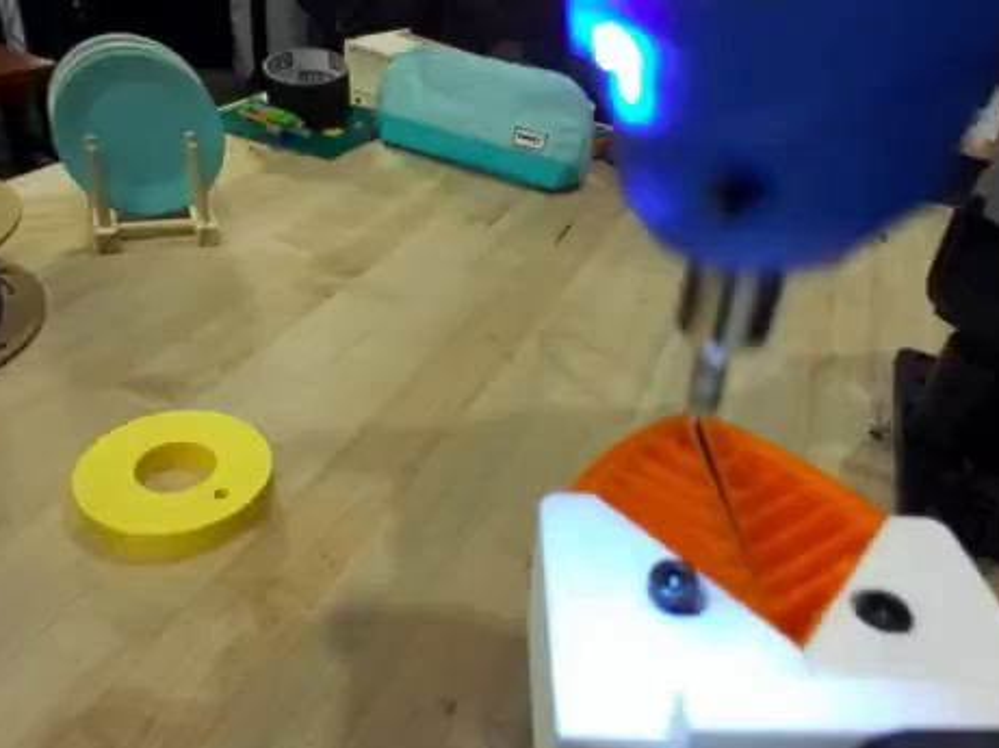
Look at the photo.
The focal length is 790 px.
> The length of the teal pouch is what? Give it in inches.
8.6 inches
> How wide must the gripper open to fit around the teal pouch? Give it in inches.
4.1 inches
